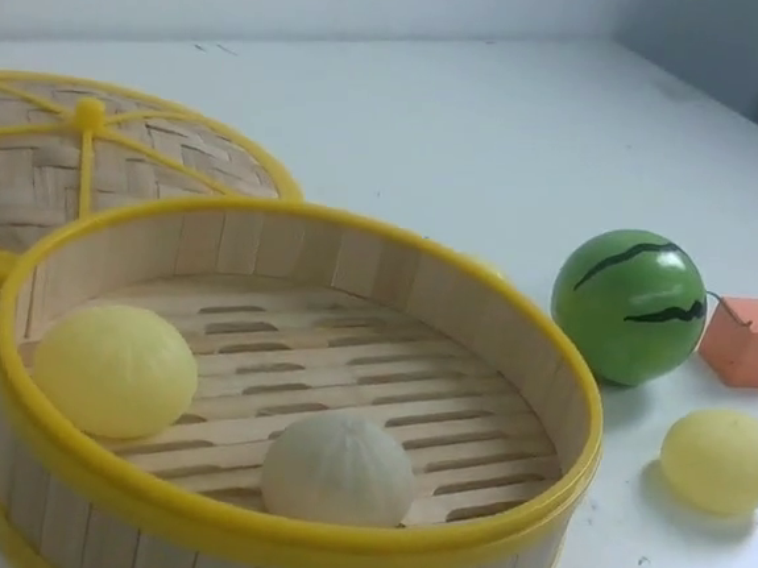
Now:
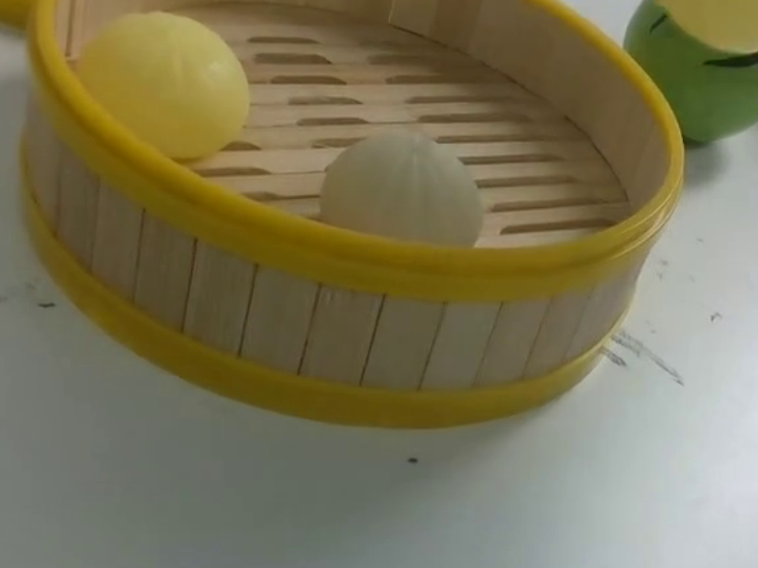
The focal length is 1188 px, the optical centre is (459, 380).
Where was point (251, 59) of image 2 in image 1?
[201, 331]
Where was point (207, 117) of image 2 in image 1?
[155, 400]
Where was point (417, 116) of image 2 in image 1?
[357, 378]
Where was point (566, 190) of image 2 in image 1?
[497, 446]
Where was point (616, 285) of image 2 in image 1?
[541, 548]
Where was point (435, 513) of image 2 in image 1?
out of view
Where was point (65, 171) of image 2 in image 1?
[18, 461]
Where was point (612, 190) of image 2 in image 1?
[541, 443]
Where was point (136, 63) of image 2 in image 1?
[89, 355]
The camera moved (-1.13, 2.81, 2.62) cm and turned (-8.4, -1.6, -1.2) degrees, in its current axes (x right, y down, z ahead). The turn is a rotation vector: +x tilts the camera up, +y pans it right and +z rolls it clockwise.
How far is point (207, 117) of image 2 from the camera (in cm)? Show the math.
In image 1: (155, 400)
Lens distortion: small
Without the rotation = (155, 400) rotated by (8.4, 1.6, 1.2) degrees = (189, 219)
Disparity in y = 219 - 117 = 102 px
Pixels from centre = 219 - 380 = -161 px
Depth = (focal length × move down - pixels from centre × move ahead) / disparity = (1188 × 2.81 - (-161) × 2.62) / 102 = (3338.28 - (-421.82)) / 102 = 3760.1 / 102 = 36.9 cm
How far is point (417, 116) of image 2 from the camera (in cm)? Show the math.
In image 1: (357, 378)
Lens distortion: small
Without the rotation = (357, 378) rotated by (8.4, 1.6, 1.2) degrees = (391, 201)
Disparity in y = 201 - 116 = 85 px
Pixels from centre = 201 - 380 = -179 px
Depth = (focal length × move down - pixels from centre × move ahead) / disparity = (1188 × 2.81 - (-179) × 2.62) / 85 = (3338.28 - (-468.98)) / 85 = 3807.26 / 85 = 44.8 cm
